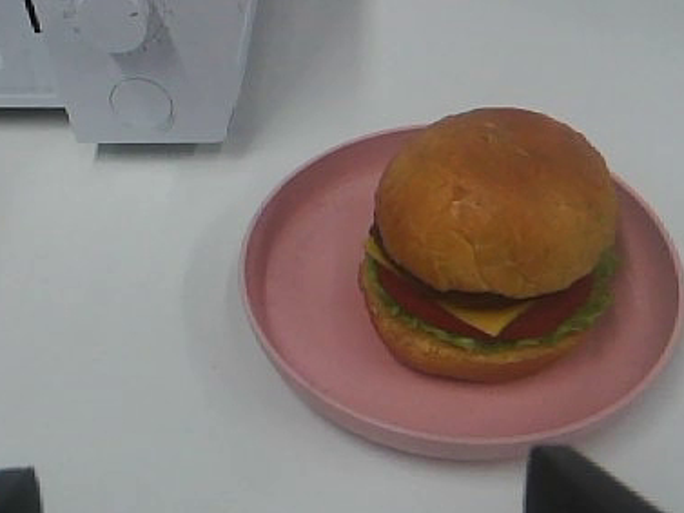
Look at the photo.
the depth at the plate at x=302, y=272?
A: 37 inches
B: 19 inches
B
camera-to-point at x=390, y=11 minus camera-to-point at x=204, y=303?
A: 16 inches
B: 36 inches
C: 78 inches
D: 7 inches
D
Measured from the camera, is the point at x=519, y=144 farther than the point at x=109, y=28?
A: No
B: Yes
A
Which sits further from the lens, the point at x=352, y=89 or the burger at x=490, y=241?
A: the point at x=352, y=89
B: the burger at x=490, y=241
A
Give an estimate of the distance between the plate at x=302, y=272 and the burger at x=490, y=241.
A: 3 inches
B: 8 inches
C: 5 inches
C
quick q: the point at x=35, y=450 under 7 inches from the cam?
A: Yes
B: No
B
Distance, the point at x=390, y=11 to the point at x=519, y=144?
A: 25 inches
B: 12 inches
B
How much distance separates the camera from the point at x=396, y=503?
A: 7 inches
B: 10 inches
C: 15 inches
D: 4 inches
C
